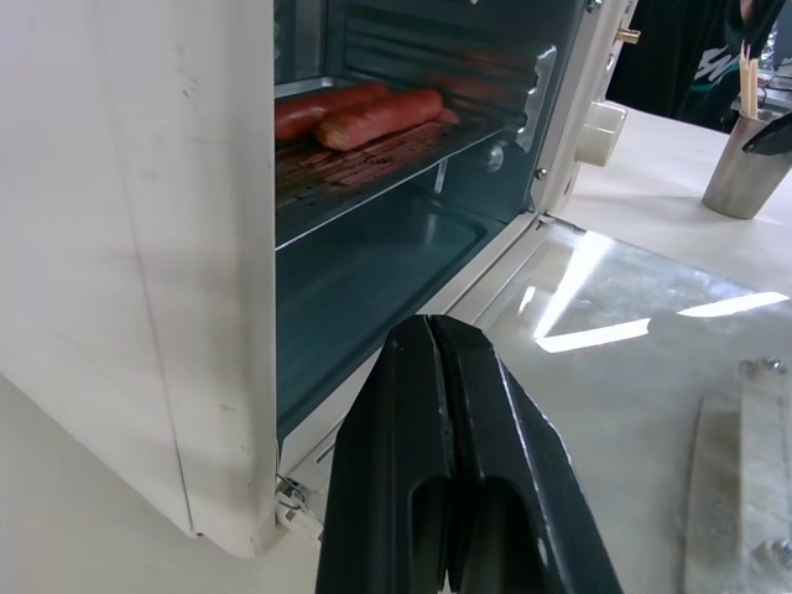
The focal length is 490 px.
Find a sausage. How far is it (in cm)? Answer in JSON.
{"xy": [348, 129], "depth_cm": 24.7}
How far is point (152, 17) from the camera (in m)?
0.063
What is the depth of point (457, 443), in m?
0.062
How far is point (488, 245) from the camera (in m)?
0.302
